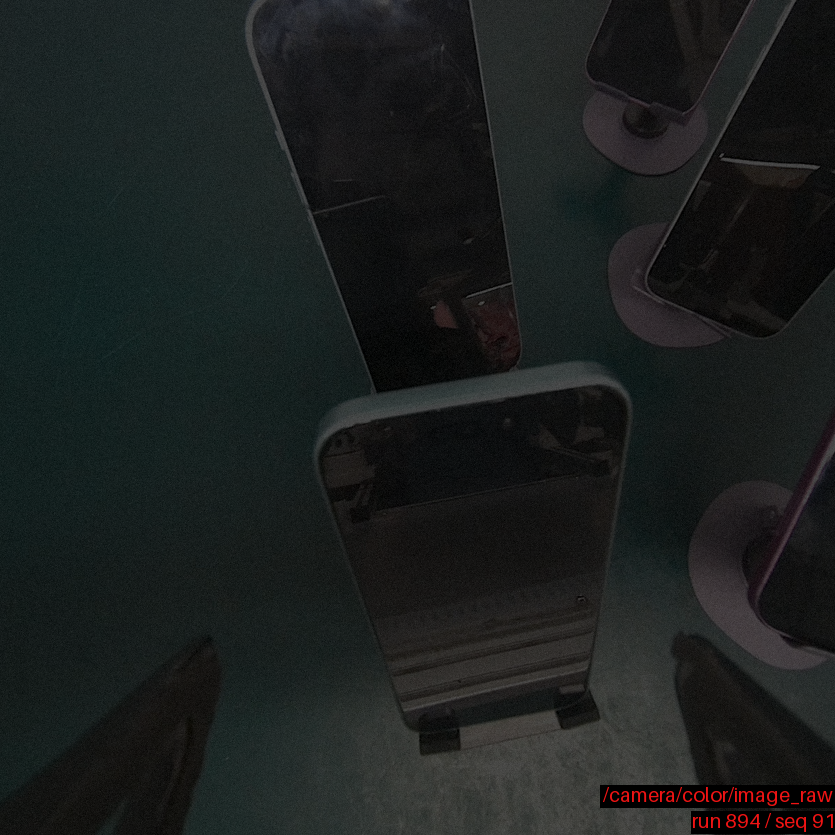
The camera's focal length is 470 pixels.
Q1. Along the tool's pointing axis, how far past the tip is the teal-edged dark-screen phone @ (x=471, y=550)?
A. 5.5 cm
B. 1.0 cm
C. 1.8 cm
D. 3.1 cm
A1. D

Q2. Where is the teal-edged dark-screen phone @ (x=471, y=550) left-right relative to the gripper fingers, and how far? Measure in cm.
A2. 0.9 cm to the right

